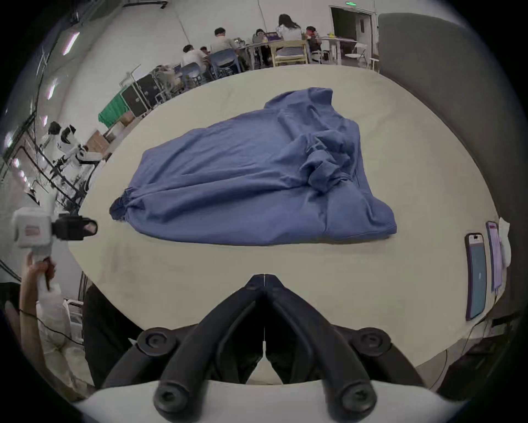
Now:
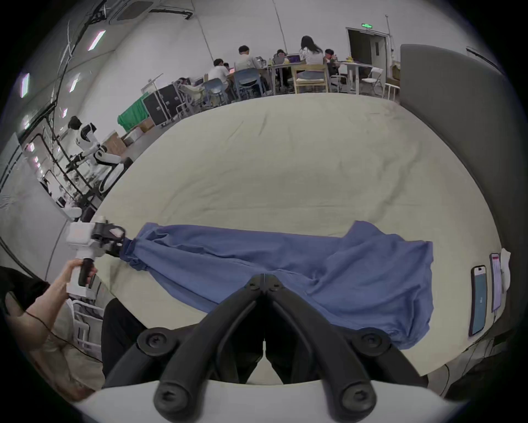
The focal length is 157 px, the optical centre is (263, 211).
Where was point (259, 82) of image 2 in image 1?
[237, 62]
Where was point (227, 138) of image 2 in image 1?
[192, 116]
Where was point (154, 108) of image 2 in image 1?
[133, 100]
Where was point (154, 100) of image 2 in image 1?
[133, 92]
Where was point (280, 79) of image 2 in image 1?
[260, 58]
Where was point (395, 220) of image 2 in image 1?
[364, 174]
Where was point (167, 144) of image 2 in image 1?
[140, 132]
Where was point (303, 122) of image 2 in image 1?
[269, 90]
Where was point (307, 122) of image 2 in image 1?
[273, 90]
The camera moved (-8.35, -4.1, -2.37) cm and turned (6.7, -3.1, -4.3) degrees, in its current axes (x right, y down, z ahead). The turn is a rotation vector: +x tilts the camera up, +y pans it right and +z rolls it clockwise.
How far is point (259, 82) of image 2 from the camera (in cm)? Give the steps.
Match in image 1: (237, 62)
Lens distortion: too large to triangulate
Depth ≈ 223.0 cm
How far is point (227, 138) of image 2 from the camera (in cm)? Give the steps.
Match in image 1: (192, 116)
Lens distortion: too large to triangulate
Depth ≈ 61.6 cm
